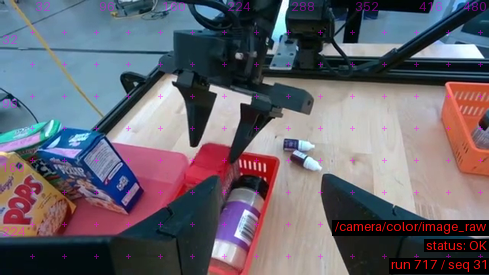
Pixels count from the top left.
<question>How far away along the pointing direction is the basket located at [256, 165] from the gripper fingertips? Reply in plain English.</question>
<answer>That'd be 0.208 m.</answer>
